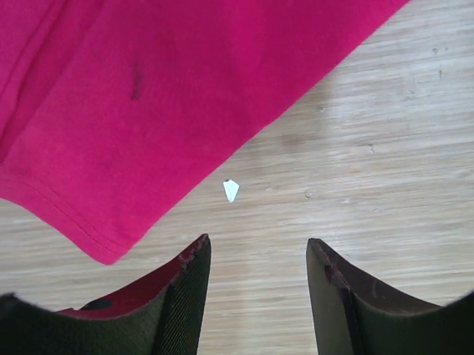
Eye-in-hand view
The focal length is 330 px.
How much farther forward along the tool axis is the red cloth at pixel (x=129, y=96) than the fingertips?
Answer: 65 mm
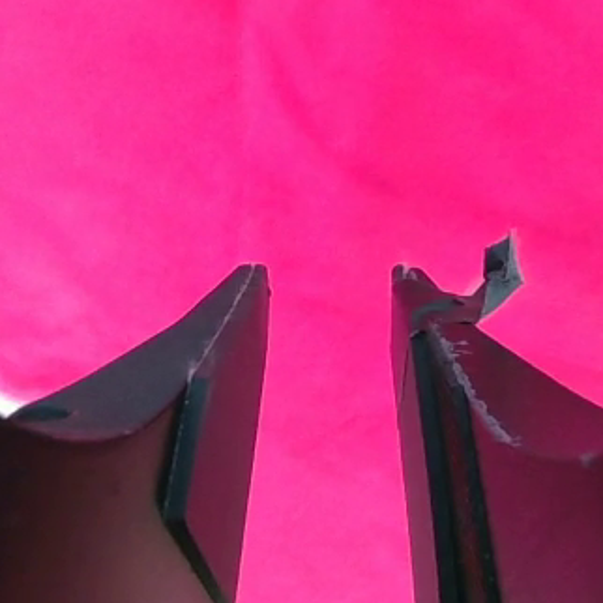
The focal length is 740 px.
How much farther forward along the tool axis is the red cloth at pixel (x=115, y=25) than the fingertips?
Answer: 129 mm
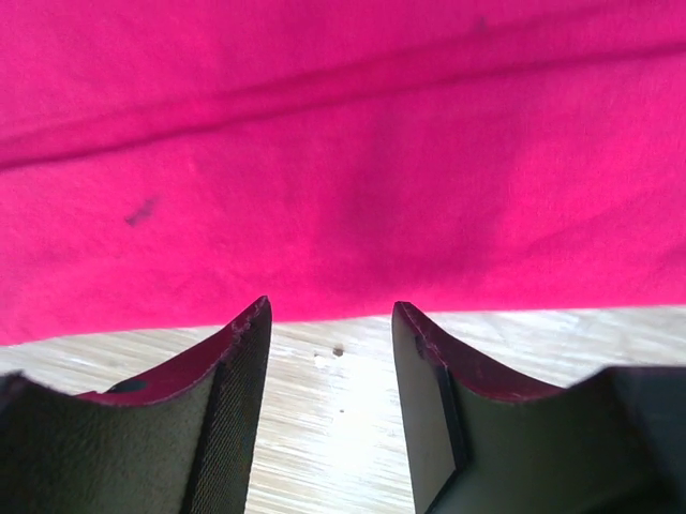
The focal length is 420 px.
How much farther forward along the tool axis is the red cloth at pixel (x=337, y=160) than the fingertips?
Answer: 46 mm
